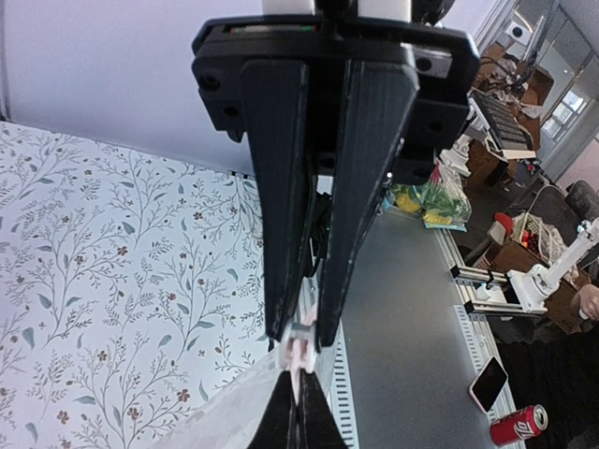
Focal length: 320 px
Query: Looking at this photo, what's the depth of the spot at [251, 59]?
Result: 9.0 centimetres
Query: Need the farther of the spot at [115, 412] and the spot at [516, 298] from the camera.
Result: The spot at [516, 298]
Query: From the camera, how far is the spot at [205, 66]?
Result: 9.4 centimetres
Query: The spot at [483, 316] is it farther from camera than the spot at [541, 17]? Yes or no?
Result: Yes
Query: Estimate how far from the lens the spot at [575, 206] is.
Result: 120.6 centimetres
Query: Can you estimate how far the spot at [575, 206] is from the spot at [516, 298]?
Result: 91.0 centimetres
